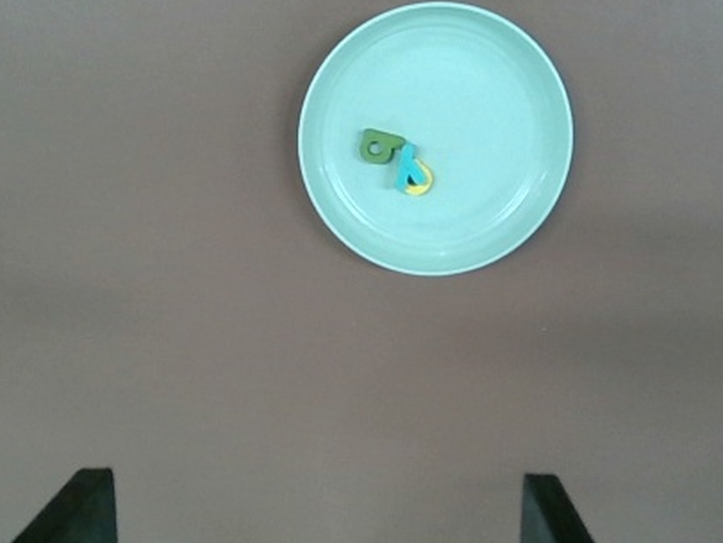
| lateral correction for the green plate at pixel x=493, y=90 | right |
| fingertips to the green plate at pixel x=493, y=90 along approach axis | 14.2 inches |
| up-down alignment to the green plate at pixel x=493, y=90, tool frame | up: 5.0 inches |
